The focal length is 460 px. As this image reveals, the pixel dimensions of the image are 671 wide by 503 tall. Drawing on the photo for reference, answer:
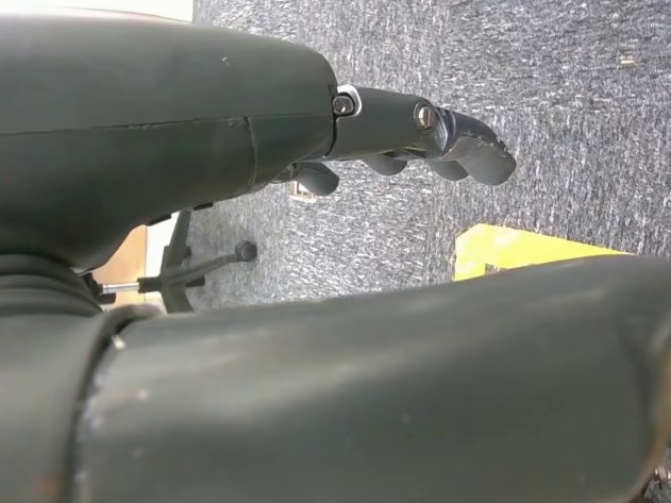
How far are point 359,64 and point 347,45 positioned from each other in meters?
0.05

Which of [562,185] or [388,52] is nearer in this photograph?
[562,185]

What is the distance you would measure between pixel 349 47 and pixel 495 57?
1.005 ft

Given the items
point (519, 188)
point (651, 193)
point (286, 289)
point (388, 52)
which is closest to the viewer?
point (651, 193)

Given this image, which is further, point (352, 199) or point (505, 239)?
point (352, 199)

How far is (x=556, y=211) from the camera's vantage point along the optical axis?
528mm

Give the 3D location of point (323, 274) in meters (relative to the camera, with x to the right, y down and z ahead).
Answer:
(-0.021, 0.046, 0.913)

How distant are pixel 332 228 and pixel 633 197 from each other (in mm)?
534

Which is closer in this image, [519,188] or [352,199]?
[519,188]

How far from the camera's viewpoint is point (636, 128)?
0.45m

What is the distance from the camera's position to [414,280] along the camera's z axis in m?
0.72

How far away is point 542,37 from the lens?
53.0cm

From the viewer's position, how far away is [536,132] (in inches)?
21.43

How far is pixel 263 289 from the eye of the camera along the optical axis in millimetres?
1115

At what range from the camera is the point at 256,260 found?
1.13 meters

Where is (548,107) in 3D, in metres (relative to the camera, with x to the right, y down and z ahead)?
(0.256, -0.173, 0.531)

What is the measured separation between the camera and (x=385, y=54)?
0.73 m

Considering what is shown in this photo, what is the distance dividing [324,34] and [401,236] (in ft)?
1.38

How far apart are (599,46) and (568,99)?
0.06 meters

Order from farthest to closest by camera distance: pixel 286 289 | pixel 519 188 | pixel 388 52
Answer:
pixel 286 289 > pixel 388 52 > pixel 519 188

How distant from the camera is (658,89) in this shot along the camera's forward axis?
17.14 inches

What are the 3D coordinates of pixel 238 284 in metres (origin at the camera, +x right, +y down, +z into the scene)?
(-0.250, 0.085, 1.217)

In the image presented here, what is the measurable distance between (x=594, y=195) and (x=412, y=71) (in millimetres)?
341
